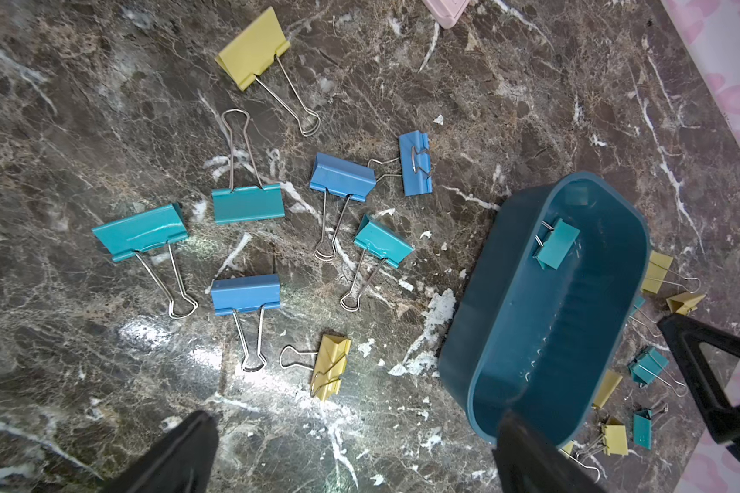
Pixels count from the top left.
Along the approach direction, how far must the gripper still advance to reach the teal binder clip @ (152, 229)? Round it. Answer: About 13 cm along the axis.
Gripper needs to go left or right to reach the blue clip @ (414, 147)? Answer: Easy: right.
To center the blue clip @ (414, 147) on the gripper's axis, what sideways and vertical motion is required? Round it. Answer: The gripper should go 5 cm to the right and 6 cm up.
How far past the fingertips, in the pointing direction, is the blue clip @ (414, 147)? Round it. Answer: 21 cm ahead.
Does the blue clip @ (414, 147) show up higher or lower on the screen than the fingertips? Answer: In the photo, the blue clip @ (414, 147) appears higher than the fingertips.
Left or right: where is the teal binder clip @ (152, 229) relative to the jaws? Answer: Should be left.
